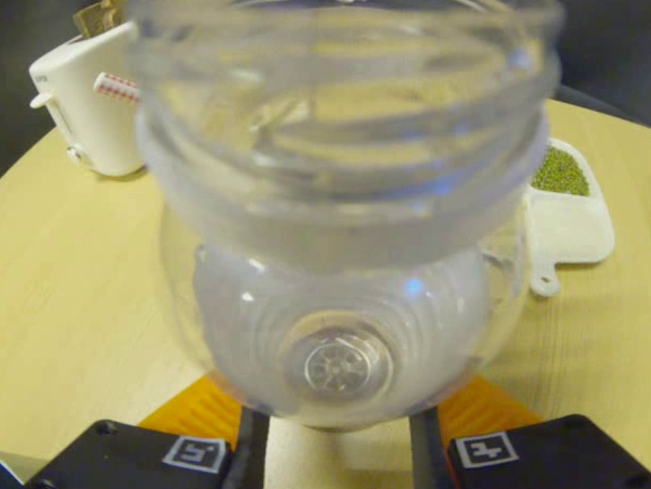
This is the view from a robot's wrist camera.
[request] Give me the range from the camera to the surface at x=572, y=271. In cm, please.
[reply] The distance between the lens and the surface at x=572, y=271 is 21.7 cm.
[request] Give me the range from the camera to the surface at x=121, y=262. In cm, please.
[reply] The distance between the lens and the surface at x=121, y=262 is 27.1 cm.
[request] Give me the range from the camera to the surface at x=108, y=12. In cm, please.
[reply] The distance between the lens and the surface at x=108, y=12 is 23.5 cm.
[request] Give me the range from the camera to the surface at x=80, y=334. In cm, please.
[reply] The distance between the lens and the surface at x=80, y=334 is 23.6 cm.
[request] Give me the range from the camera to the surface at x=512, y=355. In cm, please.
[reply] The distance between the lens and the surface at x=512, y=355 is 19.1 cm.
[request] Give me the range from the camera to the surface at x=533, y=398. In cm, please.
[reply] The distance between the lens and the surface at x=533, y=398 is 17.0 cm.
